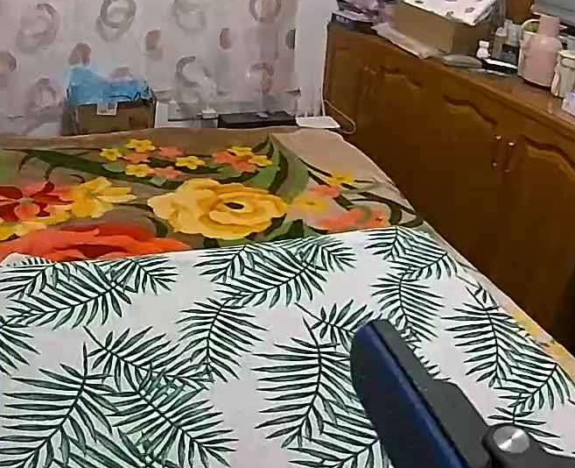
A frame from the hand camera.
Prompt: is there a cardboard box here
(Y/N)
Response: Y

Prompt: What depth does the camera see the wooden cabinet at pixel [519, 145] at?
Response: Roughly 1.41m from the viewpoint.

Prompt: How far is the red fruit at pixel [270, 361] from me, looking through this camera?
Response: I don't see a red fruit.

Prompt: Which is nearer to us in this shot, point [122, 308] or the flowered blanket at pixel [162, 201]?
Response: Point [122, 308], I think.

